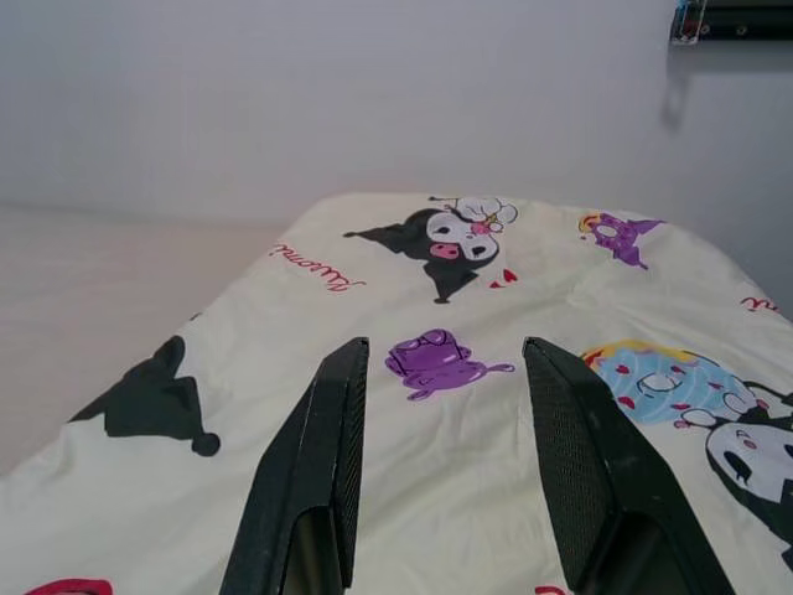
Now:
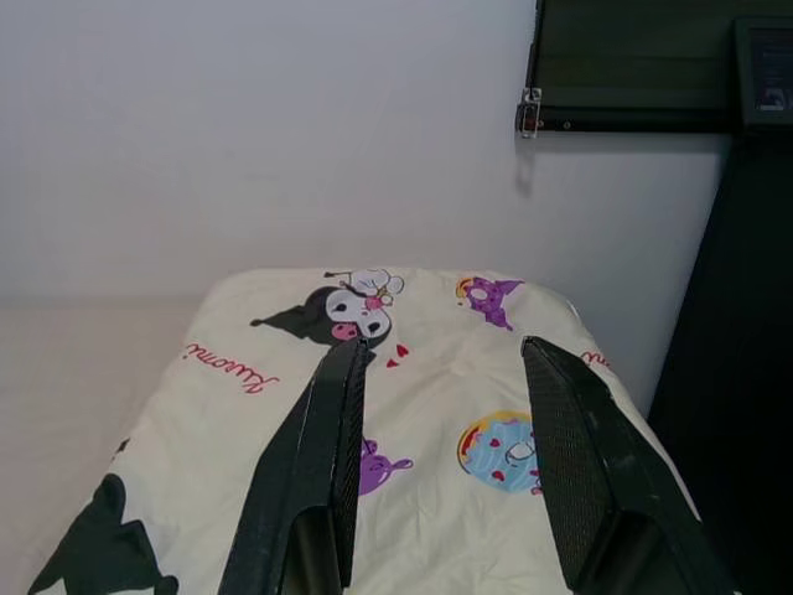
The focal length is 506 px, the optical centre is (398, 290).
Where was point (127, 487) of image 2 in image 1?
[187, 349]
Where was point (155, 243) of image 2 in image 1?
[261, 164]
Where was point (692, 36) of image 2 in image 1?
out of view
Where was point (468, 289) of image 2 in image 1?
[594, 225]
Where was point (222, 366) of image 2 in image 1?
[308, 266]
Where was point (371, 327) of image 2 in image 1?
[475, 250]
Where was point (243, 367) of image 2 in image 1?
[329, 269]
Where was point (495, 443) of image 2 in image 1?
[622, 369]
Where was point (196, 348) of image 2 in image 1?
[284, 248]
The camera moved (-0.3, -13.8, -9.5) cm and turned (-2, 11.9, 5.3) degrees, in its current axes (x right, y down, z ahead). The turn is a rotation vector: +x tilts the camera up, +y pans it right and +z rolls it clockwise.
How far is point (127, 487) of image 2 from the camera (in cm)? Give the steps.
In image 1: (187, 349)
Lens distortion: small
Corrected for the turn = (187, 349) rotated by (2, -11.9, -5.3) degrees = (58, 364)
Parallax in y = 364 − 487 = -123 px
Pixels from centre = 364 − 290 = 74 px
Depth = (focal length × move down − pixels from centre × move ahead) ÷ parallax = (506 × (-13.8) − 74 × (-9.5)) ÷ (-123) = (-6982.8 − (-703)) ÷ (-123) = -6279.8 ÷ (-123) = 51.1 cm
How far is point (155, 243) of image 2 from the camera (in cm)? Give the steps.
In image 1: (261, 164)
Lens distortion: small
Corrected for the turn = (261, 164) rotated by (2, -11.9, -5.3) degrees = (124, 153)
Parallax in y = 153 − 243 = -90 px
Pixels from centre = 153 − 290 = -137 px
Depth = (focal length × move down − pixels from centre × move ahead) ÷ parallax = (506 × (-13.8) − (-137) × (-9.5)) ÷ (-90) = (-6982.8 − 1301.5) ÷ (-90) = -8284.3 ÷ (-90) = 92.0 cm
